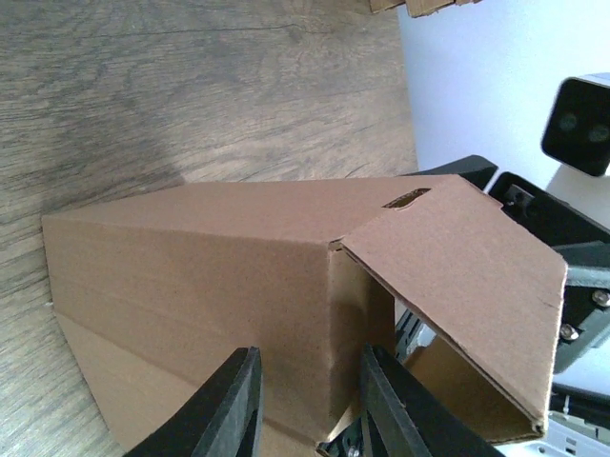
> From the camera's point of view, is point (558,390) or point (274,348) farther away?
Probably point (558,390).
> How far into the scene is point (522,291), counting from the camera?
The camera is 99mm from point (522,291).
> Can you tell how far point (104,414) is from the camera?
Close to 214mm.
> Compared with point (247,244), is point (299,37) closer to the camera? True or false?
False
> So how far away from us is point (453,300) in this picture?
83mm, roughly.
